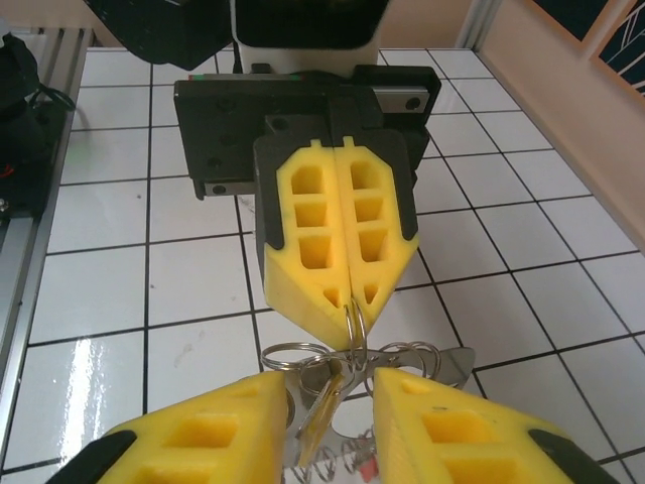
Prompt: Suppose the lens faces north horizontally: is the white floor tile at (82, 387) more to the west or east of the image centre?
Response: West.

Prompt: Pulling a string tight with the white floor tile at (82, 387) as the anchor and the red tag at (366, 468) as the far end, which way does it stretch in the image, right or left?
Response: Right.

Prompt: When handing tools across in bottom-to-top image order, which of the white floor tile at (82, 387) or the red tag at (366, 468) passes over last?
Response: The white floor tile.

